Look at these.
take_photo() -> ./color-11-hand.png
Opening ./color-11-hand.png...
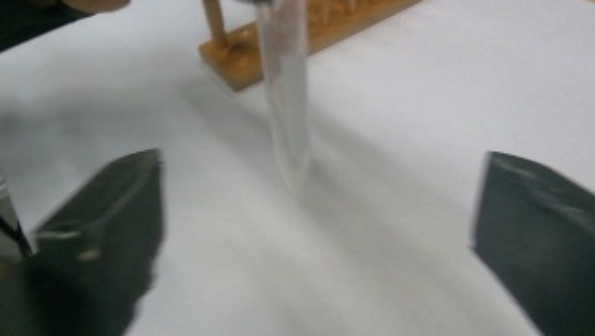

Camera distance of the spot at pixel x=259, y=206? about 10.8 inches
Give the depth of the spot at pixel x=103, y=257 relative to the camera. about 2.6 inches
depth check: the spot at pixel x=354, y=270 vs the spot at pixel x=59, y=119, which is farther the spot at pixel x=59, y=119
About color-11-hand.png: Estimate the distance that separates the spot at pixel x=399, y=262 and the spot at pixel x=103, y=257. about 7.9 inches
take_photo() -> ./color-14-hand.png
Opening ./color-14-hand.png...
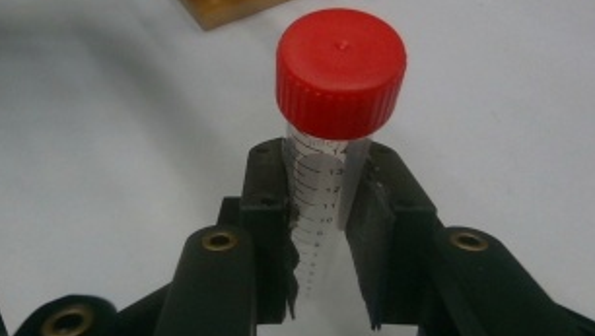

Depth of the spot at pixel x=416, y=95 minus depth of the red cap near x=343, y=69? about 8.9 inches
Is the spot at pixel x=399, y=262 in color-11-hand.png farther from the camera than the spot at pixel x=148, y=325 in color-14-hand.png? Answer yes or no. yes
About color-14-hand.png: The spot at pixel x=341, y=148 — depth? about 3.0 inches
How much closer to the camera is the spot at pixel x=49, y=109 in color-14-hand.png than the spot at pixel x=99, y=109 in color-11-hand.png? 3.6 inches
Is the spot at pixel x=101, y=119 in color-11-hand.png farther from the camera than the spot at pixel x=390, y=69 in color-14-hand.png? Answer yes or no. yes
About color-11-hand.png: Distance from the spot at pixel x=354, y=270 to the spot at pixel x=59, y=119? about 11.0 inches
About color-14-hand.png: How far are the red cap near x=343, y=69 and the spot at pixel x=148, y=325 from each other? about 2.0 inches
